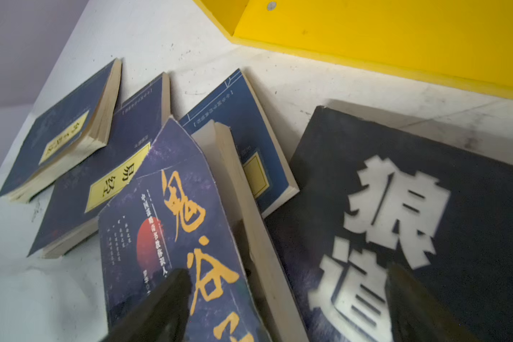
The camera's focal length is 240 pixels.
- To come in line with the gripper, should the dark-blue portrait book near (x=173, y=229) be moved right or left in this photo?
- right
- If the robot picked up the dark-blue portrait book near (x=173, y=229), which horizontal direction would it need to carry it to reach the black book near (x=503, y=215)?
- right
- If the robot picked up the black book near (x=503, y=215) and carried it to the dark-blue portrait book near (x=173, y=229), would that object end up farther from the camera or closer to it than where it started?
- farther
